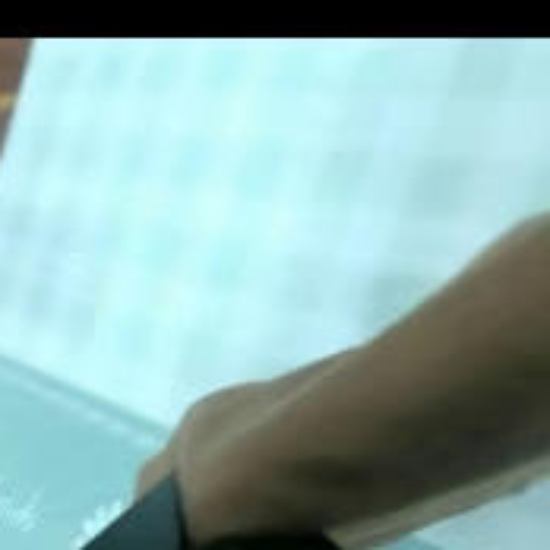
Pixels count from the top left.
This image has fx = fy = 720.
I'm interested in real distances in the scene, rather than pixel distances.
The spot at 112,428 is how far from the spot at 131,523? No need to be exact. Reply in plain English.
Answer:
Looks like 508 mm.
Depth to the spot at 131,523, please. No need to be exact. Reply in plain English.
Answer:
Roughly 144 mm.
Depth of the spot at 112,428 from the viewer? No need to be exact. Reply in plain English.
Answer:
631 mm from the camera.
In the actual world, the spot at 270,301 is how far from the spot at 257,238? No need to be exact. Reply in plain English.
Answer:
Best guess: 54 mm.
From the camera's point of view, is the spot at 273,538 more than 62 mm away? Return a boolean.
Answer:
True
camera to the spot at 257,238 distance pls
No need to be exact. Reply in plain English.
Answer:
Depth: 581 mm.
